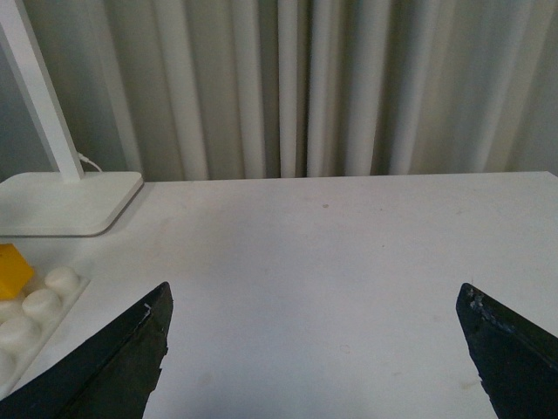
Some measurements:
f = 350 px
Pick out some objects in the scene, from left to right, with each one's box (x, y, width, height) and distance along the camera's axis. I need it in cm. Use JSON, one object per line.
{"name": "white egg tray", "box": [0, 267, 89, 133], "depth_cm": 28.9}
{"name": "yellow block", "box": [0, 244, 34, 55], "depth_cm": 29.6}
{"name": "white lamp", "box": [0, 0, 143, 236], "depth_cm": 47.1}

